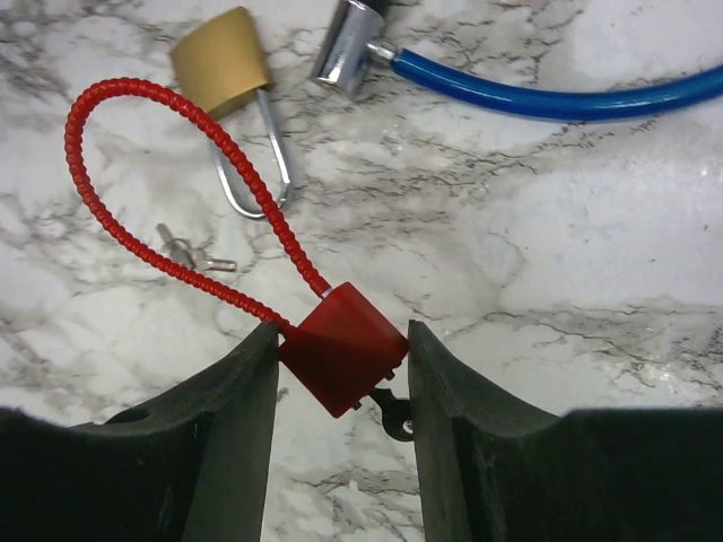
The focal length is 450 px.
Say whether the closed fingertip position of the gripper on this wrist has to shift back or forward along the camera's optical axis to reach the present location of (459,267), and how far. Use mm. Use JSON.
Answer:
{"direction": "forward", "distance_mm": 82}

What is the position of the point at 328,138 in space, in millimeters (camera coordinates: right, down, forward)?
(-20, -75, 247)

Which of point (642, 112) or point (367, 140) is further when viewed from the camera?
point (367, 140)

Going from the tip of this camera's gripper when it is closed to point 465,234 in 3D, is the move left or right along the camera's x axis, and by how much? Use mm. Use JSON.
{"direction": "right", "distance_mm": 58}

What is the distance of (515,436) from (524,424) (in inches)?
0.92

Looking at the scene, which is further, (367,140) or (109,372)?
(109,372)

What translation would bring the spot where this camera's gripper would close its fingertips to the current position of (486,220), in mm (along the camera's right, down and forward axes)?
(67, -46, 73)

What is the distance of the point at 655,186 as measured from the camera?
0.194 meters

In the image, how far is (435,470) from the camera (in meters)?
0.095

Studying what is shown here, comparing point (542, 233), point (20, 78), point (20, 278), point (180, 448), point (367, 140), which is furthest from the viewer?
point (20, 278)

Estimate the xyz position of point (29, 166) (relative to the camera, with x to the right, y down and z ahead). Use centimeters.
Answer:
(-26.1, -8.3, 34.2)

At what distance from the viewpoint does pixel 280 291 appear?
0.894 feet

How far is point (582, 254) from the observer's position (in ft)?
0.683

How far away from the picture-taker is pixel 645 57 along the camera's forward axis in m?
0.189

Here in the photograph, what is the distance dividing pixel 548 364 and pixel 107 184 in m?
0.310

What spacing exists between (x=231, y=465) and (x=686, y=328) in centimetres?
20.4

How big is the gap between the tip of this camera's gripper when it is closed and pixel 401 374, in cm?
11.0

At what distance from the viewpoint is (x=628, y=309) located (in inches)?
8.04

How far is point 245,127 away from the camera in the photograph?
0.872 ft

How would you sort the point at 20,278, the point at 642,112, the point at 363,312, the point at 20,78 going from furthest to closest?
the point at 20,278
the point at 20,78
the point at 642,112
the point at 363,312

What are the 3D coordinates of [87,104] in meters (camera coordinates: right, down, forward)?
(-0.093, -0.057, 0.147)

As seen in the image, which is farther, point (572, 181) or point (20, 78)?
point (20, 78)

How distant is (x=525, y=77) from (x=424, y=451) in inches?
6.98

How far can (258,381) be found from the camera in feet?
0.358

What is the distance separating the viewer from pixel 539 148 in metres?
0.209

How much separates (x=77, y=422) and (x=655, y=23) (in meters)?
0.463

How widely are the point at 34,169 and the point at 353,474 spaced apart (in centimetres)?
32.9
